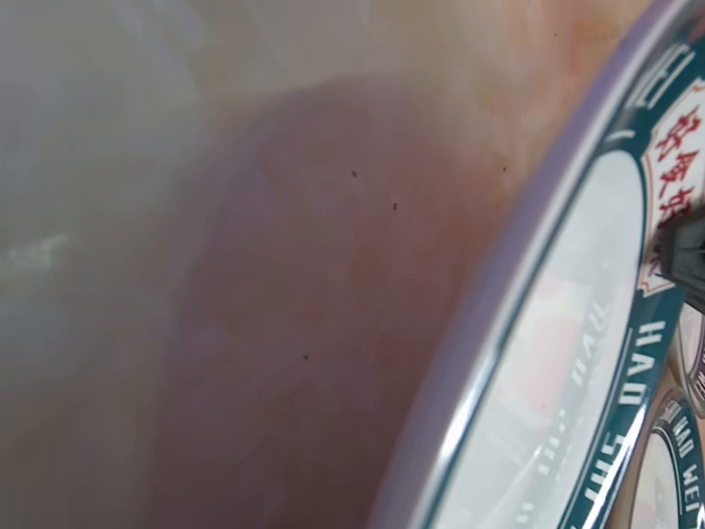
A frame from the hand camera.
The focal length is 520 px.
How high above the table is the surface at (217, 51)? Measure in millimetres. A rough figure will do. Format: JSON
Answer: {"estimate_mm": 0}
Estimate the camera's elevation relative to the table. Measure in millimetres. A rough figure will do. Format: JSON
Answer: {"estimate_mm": 78}
